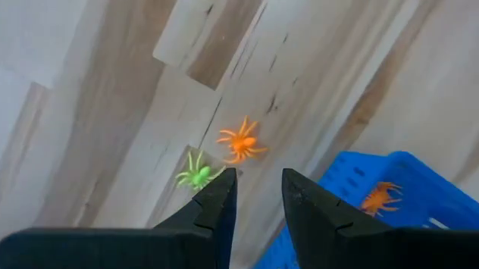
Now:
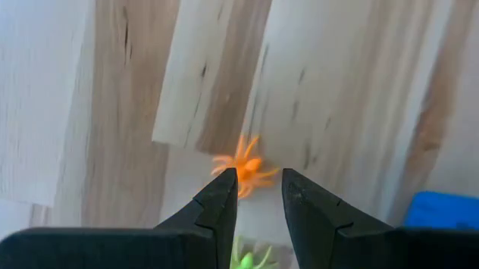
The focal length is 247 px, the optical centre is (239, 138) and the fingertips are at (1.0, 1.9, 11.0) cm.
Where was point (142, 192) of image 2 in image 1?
[133, 97]
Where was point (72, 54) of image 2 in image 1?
out of view
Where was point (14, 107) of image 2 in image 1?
out of view
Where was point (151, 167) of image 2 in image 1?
[146, 77]
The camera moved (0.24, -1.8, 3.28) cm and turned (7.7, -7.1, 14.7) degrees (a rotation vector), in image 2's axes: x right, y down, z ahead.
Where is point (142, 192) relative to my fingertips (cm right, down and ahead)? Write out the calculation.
Match in image 1: (133, 97)
Lens distortion: small
With the camera's turn undone = (133, 97) rotated by (-7.7, 7.1, -14.7) degrees = (165, 154)
Disparity in y = 154 − 192 = -38 px
Pixels from centre = 154 − 138 = 16 px
Depth = (focal length × move down − pixels from centre × move ahead) / disparity = (247 × (-1.8) − 16 × 3.28) / (-38) = (-444.6 − 52.48) / (-38) = -497.08 / (-38) = 13.1 cm
Right of the camera = (x − centre x) × depth / focal length = (142 − 239) × 13.1 / 247 = -5.1 cm
Down from the camera = (y − centre y) × depth / focal length = (192 − 138) × 13.1 / 247 = 2.9 cm
Offset = (right, down, depth) − fingertips = (-5.1, 2.9, 13.1) − (1.0, 1.9, 11.0) = (-6.1, 1.0, 2.1) cm
If I closed now, would that point be between the fingertips? no
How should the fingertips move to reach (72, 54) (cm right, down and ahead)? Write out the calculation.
Match in image 1: out of view, so can't triangulate
Depth ≈ 12.0 cm
Right of the camera ≈ -8.3 cm
Down from the camera ≈ -4.1 cm
Offset = (right, down, depth) − fingertips = (-8.3, -4.1, 12.0) − (1.0, 1.9, 11.0) = (-9.3, -6.0, 1.0) cm
If I closed now, would that point be between the fingertips? no
